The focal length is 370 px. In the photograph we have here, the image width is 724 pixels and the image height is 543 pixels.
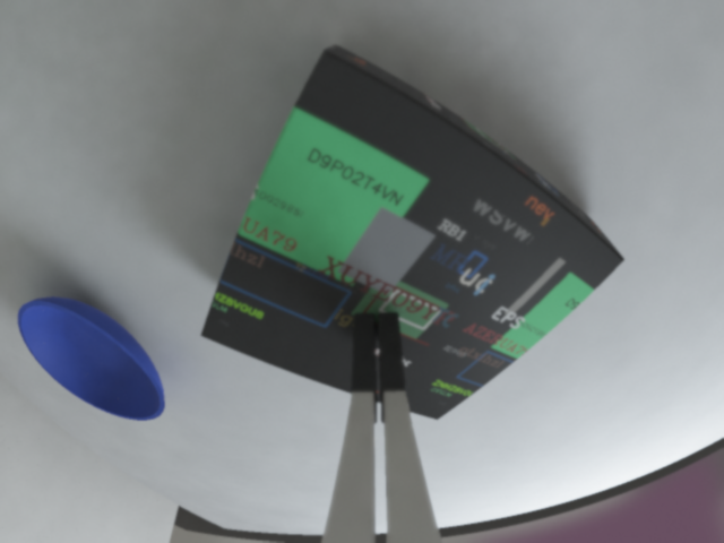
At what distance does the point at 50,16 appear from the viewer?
0.072 meters

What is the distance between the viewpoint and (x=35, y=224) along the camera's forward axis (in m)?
0.124

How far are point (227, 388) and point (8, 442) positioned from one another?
401 millimetres

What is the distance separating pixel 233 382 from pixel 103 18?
0.578 ft

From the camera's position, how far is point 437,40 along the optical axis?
8.6 cm

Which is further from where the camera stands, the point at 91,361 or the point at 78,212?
the point at 91,361

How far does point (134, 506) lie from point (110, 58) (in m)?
0.621

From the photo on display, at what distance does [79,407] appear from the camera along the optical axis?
0.762 feet

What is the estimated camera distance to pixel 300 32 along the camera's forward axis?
8.6cm

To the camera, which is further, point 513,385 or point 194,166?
point 513,385

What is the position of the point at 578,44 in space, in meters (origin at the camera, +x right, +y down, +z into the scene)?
(0.064, -0.067, 0.081)

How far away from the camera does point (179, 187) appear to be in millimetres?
115

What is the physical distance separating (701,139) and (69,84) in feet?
0.760

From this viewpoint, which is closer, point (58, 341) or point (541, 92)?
point (541, 92)

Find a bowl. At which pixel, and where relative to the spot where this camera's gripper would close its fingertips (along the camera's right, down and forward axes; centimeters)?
[92, 356], offset (-16.5, 3.2, 6.1)

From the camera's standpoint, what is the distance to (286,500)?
0.313 m

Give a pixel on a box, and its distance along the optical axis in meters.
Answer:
(399, 242), 0.095 meters

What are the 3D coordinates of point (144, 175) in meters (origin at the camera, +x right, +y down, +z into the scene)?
(-0.077, -0.034, 0.112)

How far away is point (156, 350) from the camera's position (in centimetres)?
17.1
